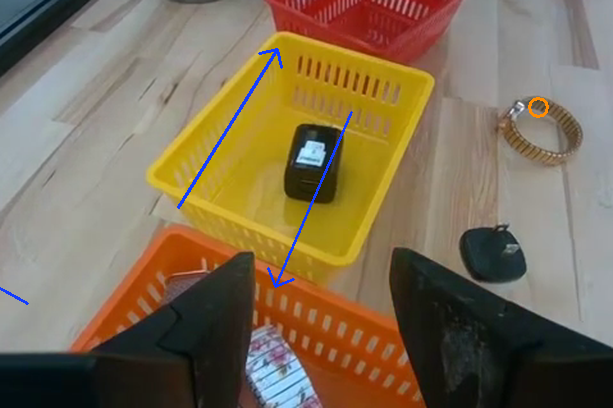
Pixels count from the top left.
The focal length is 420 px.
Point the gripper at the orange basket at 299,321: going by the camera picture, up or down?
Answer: Down.
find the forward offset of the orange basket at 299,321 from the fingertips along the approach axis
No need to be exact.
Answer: 61 millimeters.
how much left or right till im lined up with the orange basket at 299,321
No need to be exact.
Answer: 6 millimeters to the left.
